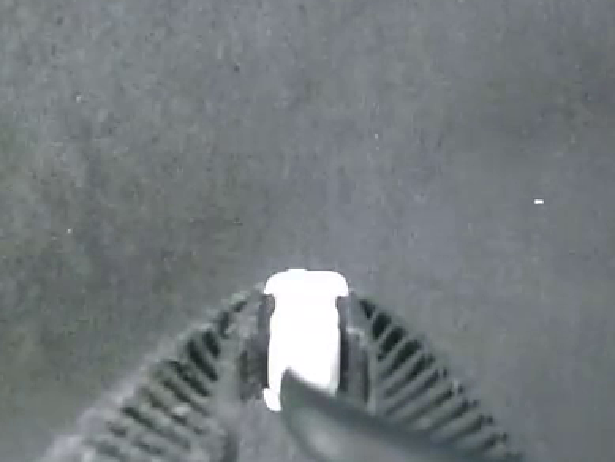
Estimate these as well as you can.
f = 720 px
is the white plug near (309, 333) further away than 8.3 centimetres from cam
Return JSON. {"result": true}
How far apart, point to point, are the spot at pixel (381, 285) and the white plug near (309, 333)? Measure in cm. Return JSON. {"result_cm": 10.3}
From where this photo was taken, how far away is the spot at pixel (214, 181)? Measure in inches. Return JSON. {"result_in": 8.5}
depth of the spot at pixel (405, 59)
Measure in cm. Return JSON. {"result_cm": 21.1}
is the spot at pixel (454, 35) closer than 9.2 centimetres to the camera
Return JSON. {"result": false}
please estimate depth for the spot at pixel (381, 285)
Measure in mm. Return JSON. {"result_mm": 218}
